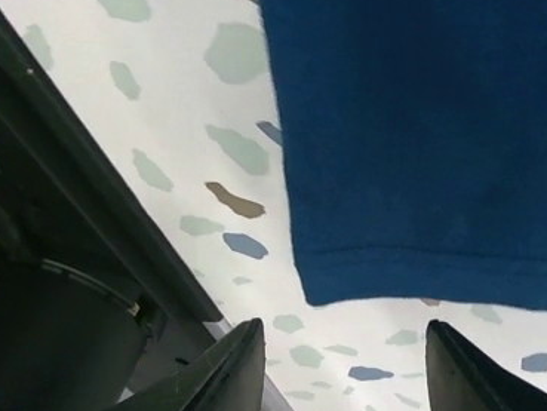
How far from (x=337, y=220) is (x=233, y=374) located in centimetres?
7.1

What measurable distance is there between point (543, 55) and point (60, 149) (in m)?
0.140

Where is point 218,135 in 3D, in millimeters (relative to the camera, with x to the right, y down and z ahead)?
(-14, -19, 165)

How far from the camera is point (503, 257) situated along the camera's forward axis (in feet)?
0.526

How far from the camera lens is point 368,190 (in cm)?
15.6

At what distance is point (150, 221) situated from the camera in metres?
0.206

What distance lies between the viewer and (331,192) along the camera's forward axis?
16.1 cm

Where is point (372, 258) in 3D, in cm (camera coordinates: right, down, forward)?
(3.0, 1.6, 17.5)

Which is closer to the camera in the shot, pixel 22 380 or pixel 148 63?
pixel 148 63

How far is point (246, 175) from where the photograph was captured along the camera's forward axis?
0.570ft

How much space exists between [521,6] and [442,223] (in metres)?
0.065

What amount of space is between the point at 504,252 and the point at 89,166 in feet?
0.418

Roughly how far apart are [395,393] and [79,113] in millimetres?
173

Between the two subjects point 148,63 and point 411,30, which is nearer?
point 411,30

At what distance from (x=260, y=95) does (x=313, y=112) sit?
0.015 m

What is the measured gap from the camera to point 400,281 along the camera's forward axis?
18.0 centimetres

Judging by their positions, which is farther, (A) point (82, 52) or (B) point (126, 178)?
(B) point (126, 178)

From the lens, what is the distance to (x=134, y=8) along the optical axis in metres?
0.142

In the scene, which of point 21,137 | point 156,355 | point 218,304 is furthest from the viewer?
point 156,355

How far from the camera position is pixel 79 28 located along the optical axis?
15.3cm

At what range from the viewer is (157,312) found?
23.6cm

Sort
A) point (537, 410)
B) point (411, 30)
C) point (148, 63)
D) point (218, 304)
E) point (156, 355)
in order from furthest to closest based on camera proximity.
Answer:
point (156, 355), point (218, 304), point (148, 63), point (411, 30), point (537, 410)

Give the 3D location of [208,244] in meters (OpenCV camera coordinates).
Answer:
(-0.022, 0.014, 0.206)
